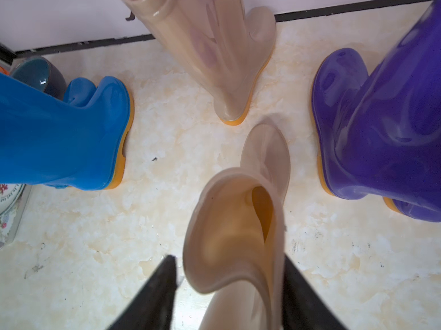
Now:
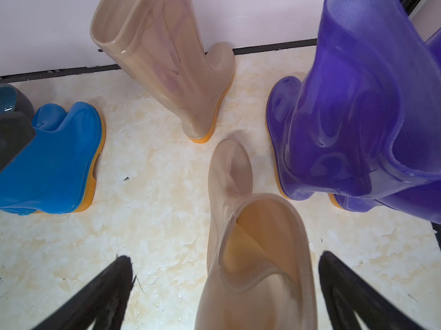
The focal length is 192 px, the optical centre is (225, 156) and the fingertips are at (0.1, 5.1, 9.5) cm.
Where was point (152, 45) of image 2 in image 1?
[189, 5]
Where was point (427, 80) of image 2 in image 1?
out of view
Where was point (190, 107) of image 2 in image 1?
[226, 84]
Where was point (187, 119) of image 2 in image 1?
[221, 98]
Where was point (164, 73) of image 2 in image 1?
[201, 41]
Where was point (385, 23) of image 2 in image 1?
out of view
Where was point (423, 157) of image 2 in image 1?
out of view
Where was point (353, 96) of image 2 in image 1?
out of view
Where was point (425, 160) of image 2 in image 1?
out of view
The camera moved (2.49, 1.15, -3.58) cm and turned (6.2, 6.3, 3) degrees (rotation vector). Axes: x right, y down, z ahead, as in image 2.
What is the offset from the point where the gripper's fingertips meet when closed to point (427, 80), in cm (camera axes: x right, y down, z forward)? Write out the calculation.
Match in image 1: out of view, so can't triangulate
Depth: about 13.0 cm
Right of the camera: about 13.8 cm
Down from the camera: about -4.8 cm
Offset = (right, down, depth) - fingertips = (13.8, -4.8, 13.0) - (0.1, 5.1, 9.5) = (13.7, -9.9, 3.5) cm
Would closing now pinch that exact spot? no
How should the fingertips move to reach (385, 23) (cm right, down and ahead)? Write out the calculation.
Match in image 1: out of view, so can't triangulate
Depth: about 14.6 cm
Right of the camera: about 12.3 cm
Down from the camera: about -9.5 cm
Offset = (right, down, depth) - fingertips = (12.3, -9.5, 14.6) - (0.1, 5.1, 9.5) = (12.2, -14.6, 5.1) cm
Would closing now pinch that exact spot? no
